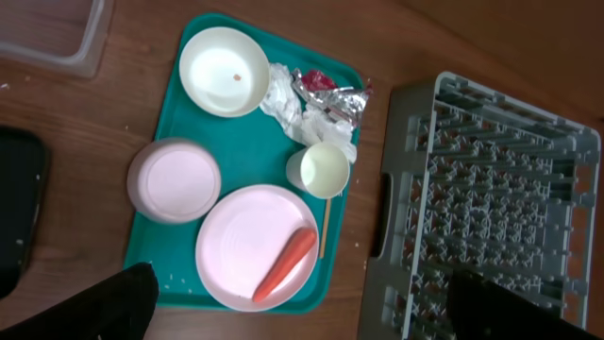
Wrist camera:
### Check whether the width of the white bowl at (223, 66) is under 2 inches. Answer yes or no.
no

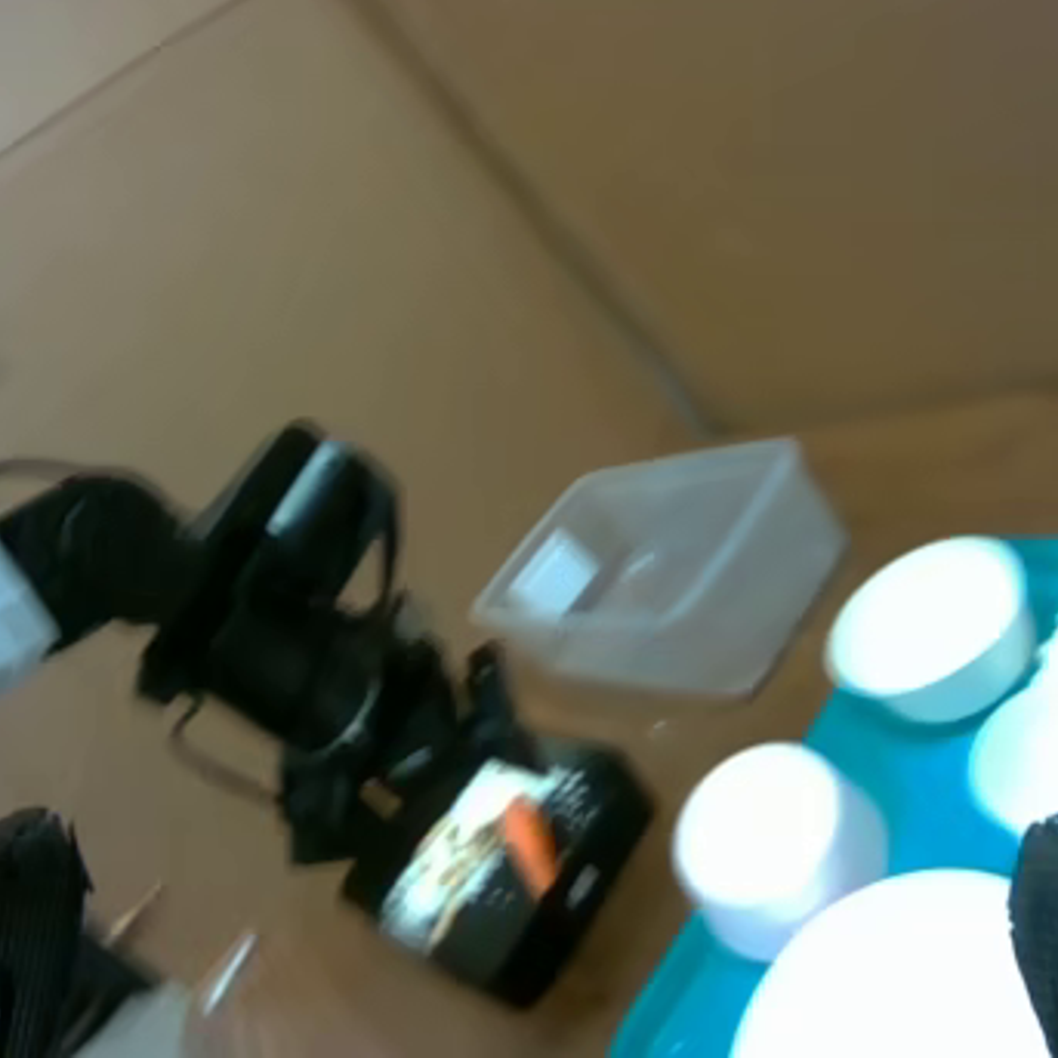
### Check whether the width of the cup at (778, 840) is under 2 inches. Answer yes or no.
no

